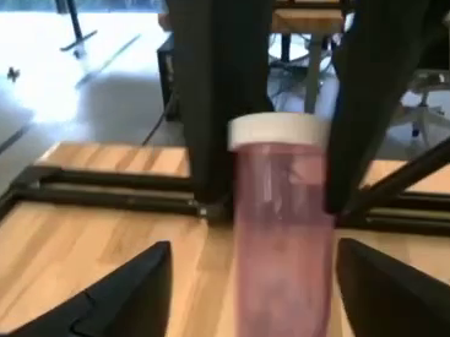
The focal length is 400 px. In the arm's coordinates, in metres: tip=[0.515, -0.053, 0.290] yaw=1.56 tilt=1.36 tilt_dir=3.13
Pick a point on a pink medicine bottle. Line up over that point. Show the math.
Pink medicine bottle: pixel (277, 140)
Going straight down, the gripper lands at: (254, 258)
Offset right in the picture ≈ 0.003 m
Offset up in the picture ≈ -0.008 m (as if seen from straight overhead; perspective puts the point's pixel above the landing spot)
Picture right, in the arm's axes = (cos(yaw), sin(yaw)) = (cos(1.56), sin(1.56)) = (0.011, 1.000)
Picture up, in the arm's axes = (-sin(yaw), cos(yaw)) = (-1.000, 0.011)
Move = offset right * picture right + offset up * picture up = 0.003 * (0.011, 1.000) + (-0.008) * (-1.000, 0.011) = (0.008, 0.003) m
Goal = tip + move = (0.515, -0.053) + (0.008, 0.003) = (0.523, -0.050) m
Distance to move = sqrt(0.008^2 + 0.003^2) = 0.009 m
Already lined up (within 0.02 m)? 0.009 < 0.02, so yes
